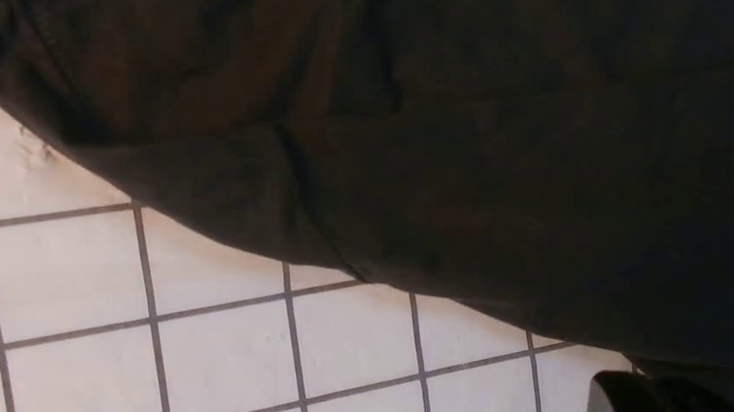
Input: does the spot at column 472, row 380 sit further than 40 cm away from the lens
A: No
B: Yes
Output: A: No
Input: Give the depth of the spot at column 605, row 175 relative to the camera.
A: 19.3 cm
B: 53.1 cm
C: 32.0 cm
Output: C: 32.0 cm
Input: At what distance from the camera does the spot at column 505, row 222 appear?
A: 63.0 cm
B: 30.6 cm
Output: B: 30.6 cm
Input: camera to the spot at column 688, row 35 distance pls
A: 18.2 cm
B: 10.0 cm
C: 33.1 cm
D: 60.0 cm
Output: C: 33.1 cm
